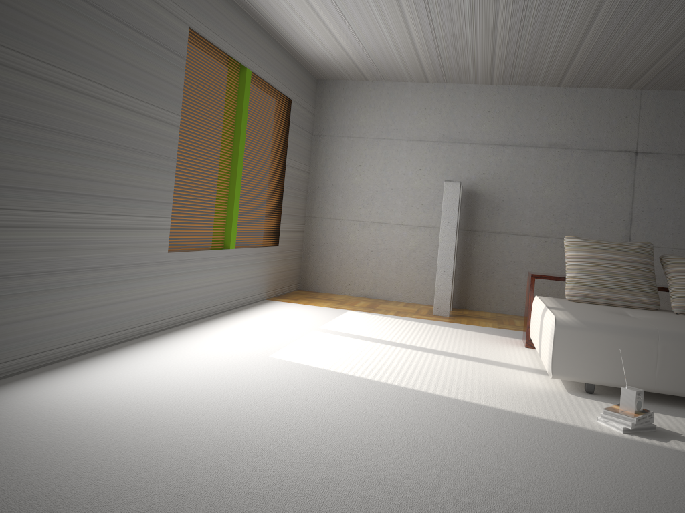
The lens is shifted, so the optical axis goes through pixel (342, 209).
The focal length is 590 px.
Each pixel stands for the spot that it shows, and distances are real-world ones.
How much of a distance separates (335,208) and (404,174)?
1118mm

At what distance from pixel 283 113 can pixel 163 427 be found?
5397mm

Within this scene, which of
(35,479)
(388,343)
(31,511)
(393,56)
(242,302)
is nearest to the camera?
(31,511)

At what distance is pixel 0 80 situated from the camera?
3156mm

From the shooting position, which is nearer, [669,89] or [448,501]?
[448,501]

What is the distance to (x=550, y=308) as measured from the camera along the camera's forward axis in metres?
4.64

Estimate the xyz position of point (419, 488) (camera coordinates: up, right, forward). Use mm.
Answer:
(-1139, 312, 2408)

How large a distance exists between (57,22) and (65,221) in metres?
1.21

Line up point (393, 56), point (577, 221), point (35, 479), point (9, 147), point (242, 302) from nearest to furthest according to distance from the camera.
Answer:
1. point (35, 479)
2. point (9, 147)
3. point (242, 302)
4. point (393, 56)
5. point (577, 221)

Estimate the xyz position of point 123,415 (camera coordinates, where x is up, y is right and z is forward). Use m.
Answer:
(-1.03, -1.09, 2.95)

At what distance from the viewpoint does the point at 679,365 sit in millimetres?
3966

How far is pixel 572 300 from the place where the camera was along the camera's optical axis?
5.34 m

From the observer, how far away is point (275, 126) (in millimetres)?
7904

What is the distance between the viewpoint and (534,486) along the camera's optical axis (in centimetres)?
253

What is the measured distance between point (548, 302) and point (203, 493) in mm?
3679

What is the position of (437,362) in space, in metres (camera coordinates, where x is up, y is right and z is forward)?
(-1.23, 0.76, 4.74)

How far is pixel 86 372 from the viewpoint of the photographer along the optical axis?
3.62m

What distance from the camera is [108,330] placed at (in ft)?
14.0

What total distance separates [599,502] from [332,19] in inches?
198

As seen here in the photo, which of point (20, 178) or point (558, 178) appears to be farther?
point (558, 178)

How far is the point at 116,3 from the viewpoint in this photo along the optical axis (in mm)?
4059

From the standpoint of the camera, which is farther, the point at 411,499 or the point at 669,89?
the point at 669,89

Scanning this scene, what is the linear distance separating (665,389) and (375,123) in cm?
550
